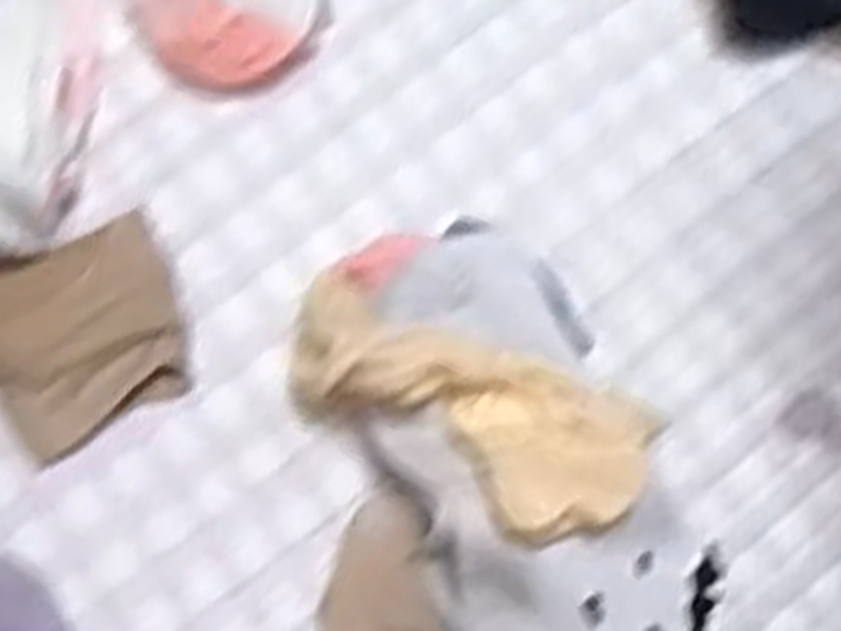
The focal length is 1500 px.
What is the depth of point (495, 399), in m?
0.475
